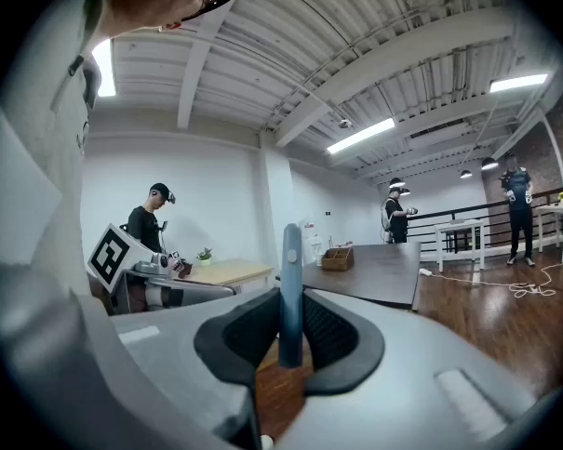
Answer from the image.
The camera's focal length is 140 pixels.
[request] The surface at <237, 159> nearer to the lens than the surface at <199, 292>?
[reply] nope
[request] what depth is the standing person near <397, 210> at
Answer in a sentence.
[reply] The standing person near <397, 210> is at a depth of 183cm.
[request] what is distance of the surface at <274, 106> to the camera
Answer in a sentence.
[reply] In this image, the depth of the surface at <274, 106> is roughly 169cm.
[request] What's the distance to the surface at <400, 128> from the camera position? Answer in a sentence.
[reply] The camera sees the surface at <400, 128> at a depth of 183cm.
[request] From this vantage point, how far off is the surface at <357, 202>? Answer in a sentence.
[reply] The range from the camera to the surface at <357, 202> is 412cm.
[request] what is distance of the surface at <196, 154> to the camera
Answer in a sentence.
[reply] The camera depth at the surface at <196, 154> is 170cm.
